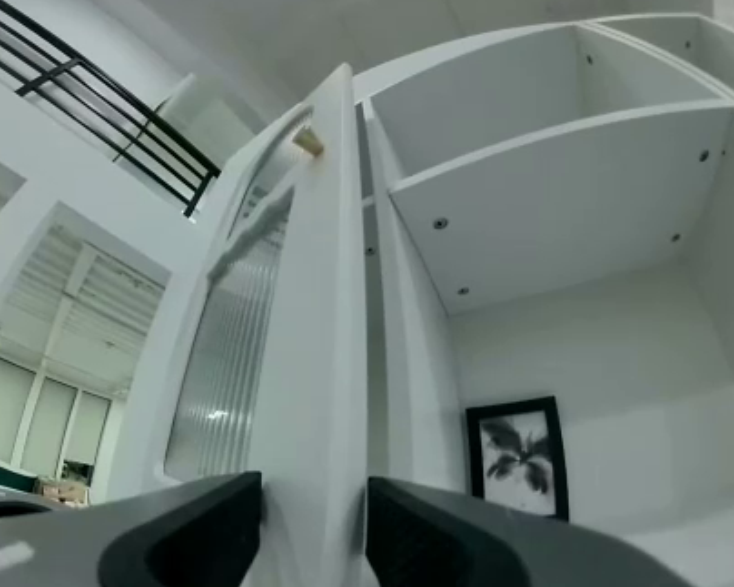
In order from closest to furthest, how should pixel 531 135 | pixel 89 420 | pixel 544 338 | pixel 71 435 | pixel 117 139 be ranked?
1. pixel 531 135
2. pixel 544 338
3. pixel 117 139
4. pixel 71 435
5. pixel 89 420

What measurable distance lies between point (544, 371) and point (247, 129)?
12.636 ft

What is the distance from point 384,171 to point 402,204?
1.87 inches

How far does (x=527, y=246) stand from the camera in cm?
31.2

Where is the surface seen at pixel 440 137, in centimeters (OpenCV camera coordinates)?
(14.6, -29.9, 51.0)

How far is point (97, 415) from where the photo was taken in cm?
369.9

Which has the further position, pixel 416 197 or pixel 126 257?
pixel 126 257

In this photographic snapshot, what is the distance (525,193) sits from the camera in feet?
0.85

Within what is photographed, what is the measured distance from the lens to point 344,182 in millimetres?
160

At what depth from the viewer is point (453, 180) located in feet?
0.83

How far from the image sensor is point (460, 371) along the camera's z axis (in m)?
0.37

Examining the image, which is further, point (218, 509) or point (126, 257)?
point (126, 257)

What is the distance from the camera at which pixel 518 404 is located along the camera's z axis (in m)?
0.31

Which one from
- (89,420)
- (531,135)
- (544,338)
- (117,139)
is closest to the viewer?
(531,135)

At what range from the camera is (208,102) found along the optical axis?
8.821 feet

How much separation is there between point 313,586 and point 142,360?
146.3 cm

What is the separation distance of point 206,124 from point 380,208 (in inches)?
153.33

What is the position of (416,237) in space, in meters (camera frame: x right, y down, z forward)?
(0.054, -0.061, 0.304)

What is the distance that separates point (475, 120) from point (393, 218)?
394mm

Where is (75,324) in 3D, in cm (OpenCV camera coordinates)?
(-310.1, 18.6, 194.5)

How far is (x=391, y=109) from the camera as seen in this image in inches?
18.47

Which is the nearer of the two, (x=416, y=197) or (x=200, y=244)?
(x=416, y=197)

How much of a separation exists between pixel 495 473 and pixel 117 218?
6.084 ft
